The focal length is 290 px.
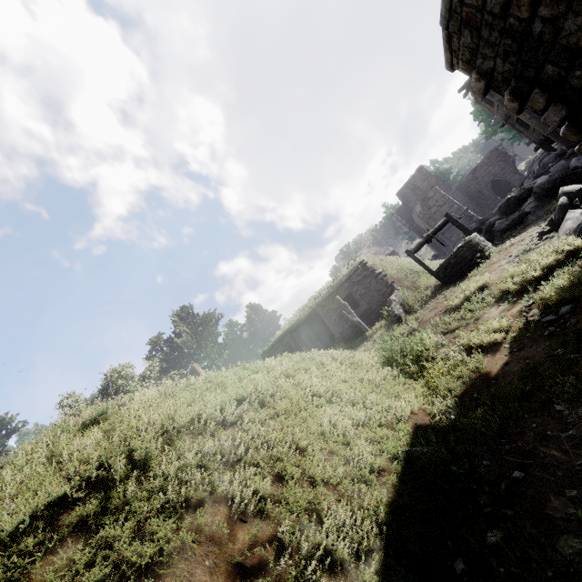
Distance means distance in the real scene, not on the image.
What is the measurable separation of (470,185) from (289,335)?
95.4ft

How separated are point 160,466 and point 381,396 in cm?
347

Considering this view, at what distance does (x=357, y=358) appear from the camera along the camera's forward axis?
6.77 metres

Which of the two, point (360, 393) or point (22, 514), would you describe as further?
point (360, 393)

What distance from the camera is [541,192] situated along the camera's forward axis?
1019 centimetres

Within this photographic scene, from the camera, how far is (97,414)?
11.7 ft

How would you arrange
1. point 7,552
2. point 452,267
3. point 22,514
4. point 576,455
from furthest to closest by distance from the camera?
1. point 452,267
2. point 576,455
3. point 22,514
4. point 7,552

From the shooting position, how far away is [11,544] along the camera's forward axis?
212 cm

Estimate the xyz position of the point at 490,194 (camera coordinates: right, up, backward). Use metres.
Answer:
(21.59, 10.47, -31.47)

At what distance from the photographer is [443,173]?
40.5 meters

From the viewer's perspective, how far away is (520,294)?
5734mm

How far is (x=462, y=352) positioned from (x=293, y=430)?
3.57 metres

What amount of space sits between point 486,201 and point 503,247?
27889 mm

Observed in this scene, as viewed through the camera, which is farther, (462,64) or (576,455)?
(462,64)

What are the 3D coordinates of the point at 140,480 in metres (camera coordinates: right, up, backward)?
(-1.46, -1.84, -2.83)

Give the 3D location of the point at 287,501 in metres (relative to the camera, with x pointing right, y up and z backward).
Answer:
(-0.03, -2.08, -2.88)

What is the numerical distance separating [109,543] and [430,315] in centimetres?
856

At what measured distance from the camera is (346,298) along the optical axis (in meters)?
21.9

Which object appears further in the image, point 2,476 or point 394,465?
point 394,465

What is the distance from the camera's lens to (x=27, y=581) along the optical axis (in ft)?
6.79

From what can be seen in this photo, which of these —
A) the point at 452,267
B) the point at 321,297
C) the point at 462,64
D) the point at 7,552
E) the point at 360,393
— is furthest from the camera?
the point at 321,297

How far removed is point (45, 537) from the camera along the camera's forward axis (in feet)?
7.42

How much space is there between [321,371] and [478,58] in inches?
275
